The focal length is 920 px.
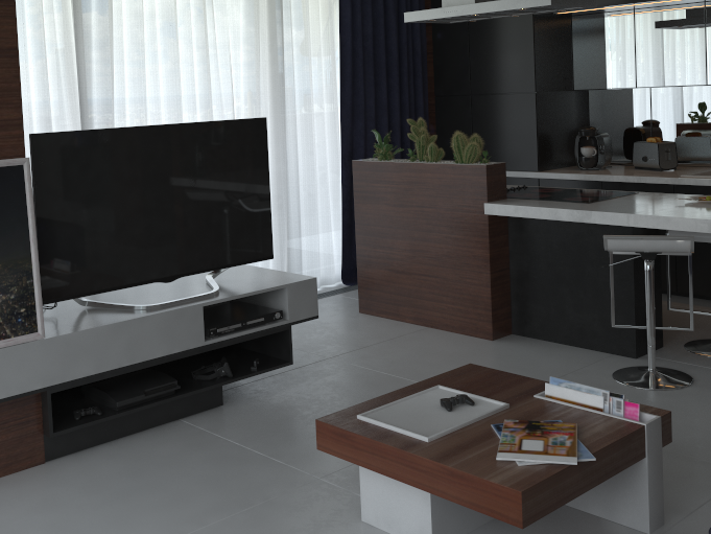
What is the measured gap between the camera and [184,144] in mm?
4141

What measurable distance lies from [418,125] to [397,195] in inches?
17.1

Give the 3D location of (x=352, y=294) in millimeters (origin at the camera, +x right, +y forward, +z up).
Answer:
(-25, 6450, -180)

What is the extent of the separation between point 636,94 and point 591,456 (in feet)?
14.9

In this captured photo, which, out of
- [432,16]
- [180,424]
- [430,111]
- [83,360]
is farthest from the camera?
[430,111]

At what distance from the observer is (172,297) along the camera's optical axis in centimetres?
421

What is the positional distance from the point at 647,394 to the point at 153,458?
2.16 m

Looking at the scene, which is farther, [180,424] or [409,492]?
[180,424]

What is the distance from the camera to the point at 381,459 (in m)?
2.90

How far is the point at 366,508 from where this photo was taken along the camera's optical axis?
10.3 feet

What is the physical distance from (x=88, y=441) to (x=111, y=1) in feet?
8.63

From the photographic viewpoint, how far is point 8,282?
345cm

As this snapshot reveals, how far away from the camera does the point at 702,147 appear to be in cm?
642

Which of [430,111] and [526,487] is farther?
[430,111]

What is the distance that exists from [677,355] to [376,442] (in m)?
2.47

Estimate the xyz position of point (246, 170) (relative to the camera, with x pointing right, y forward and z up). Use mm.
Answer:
(-524, 4414, 462)

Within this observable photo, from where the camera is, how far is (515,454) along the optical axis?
2.74m

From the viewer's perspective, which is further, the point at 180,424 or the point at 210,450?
the point at 180,424

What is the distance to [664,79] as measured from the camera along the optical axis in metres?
6.31

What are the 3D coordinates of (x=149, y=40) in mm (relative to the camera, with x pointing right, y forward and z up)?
(-1253, 5445, 1374)

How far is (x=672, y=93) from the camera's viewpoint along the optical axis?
649 centimetres

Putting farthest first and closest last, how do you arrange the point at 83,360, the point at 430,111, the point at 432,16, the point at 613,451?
the point at 430,111
the point at 432,16
the point at 83,360
the point at 613,451

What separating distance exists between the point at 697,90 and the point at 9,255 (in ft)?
15.8
